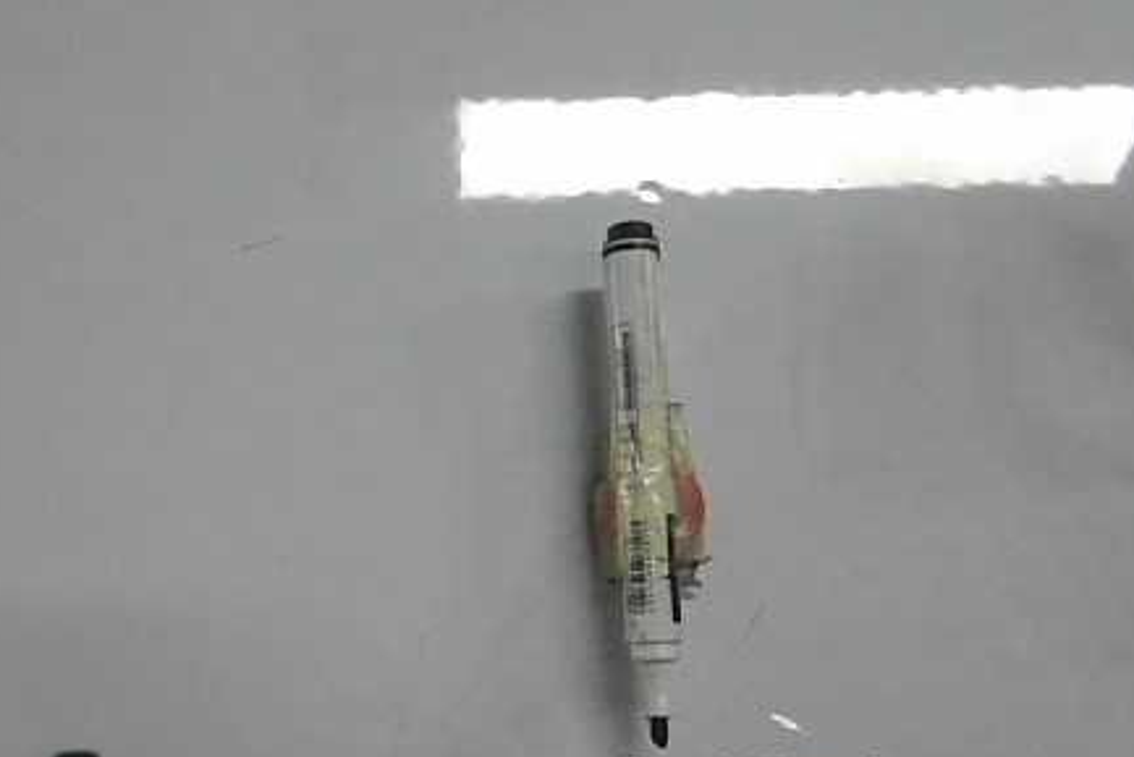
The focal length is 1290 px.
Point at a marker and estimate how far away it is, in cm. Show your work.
Pixel: (648, 501)
Edge pixels: (635, 220), (660, 744)
Span in the image = √((660 - 635)² + (744 - 220)²) = 525 px
Physical span ≈ 13.6 cm
Distance from the camera = focal length · physical span / span in the image = 1290 · 13.6 / 525 = 33.4 cm
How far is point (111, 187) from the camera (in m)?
0.366
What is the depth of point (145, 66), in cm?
37.3
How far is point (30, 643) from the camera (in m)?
0.340
